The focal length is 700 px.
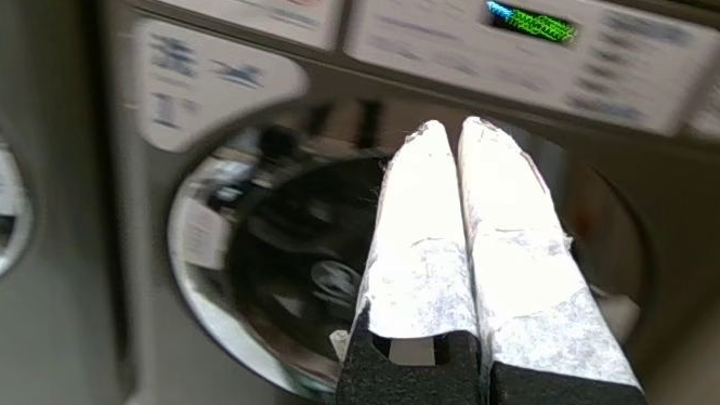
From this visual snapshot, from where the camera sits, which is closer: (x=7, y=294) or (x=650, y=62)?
(x=650, y=62)

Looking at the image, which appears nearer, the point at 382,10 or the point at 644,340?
the point at 382,10

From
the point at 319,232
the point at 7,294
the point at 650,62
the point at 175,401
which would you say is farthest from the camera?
the point at 175,401

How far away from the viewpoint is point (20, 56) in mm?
675

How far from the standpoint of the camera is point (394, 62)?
577 mm

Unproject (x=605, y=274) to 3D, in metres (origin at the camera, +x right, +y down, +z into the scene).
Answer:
(0.267, 0.077, 0.749)

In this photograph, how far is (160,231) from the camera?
2.618 feet

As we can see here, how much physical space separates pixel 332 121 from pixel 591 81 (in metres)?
0.229

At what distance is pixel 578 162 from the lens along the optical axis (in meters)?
0.631

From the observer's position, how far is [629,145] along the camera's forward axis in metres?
0.609

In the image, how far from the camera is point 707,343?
832mm

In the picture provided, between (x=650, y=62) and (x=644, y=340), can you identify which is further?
(x=644, y=340)

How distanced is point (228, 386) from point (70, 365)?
0.865 feet

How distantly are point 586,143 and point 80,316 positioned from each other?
737 millimetres

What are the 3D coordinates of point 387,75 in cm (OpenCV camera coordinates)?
(2.4, -10.8, 58.9)

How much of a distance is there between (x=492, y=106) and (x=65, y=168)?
486mm

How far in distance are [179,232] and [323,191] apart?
7.30 inches

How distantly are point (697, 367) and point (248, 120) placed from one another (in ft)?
2.050

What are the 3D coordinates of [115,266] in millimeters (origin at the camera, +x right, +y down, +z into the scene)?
(-327, 85, 968)

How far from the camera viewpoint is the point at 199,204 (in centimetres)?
75.4

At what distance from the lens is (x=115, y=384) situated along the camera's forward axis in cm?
117.5

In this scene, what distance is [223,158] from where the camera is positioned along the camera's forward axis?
27.54 inches

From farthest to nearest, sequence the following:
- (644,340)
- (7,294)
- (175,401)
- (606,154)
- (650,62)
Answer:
1. (175,401)
2. (7,294)
3. (644,340)
4. (606,154)
5. (650,62)
